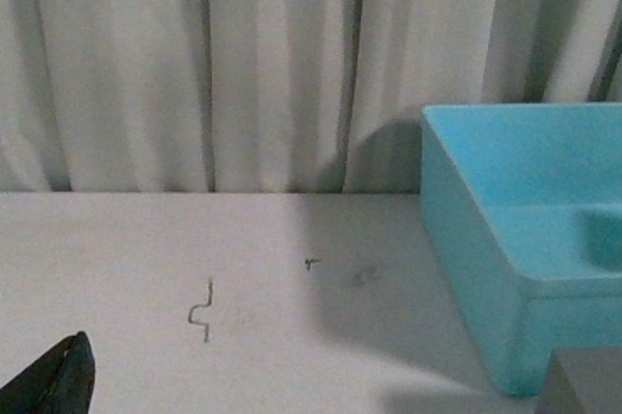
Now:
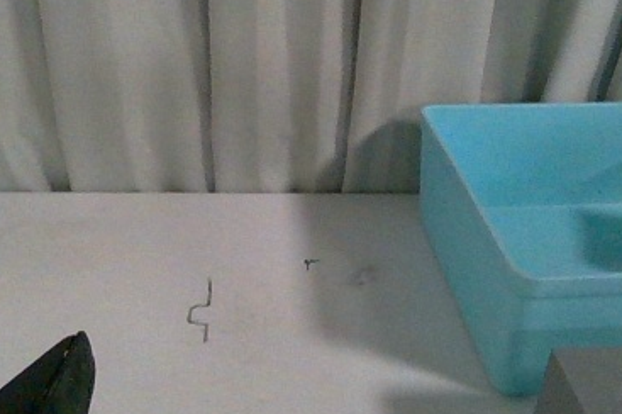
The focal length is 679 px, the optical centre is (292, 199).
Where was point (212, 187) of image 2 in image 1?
[213, 187]
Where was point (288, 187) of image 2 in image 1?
[290, 187]
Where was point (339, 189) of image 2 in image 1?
[340, 189]
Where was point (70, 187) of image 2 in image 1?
[70, 187]
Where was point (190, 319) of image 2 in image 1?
[191, 319]
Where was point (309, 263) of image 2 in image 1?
[310, 263]
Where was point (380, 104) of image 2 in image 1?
[381, 104]
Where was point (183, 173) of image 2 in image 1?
[184, 173]
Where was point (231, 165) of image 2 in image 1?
[232, 165]
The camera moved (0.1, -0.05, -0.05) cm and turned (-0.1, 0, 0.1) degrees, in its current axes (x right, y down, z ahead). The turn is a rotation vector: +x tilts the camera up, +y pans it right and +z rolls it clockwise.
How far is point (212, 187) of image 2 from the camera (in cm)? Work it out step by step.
Same point in image 1: (213, 187)
Lens distortion: small
With the camera's turn undone = (213, 187) rotated by (0.1, 0, -0.1) degrees = (213, 186)
Disparity in x = 213 - 212 = 1 px, too small to triangulate
Estimated depth ≈ 63.8 cm
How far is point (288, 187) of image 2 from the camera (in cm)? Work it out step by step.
Same point in image 1: (290, 187)
Lens distortion: small
With the camera's turn undone = (290, 187) rotated by (0.1, 0, -0.1) degrees = (290, 186)
Disparity in x = 290 - 288 = 2 px, too small to triangulate
Estimated depth ≈ 63.9 cm
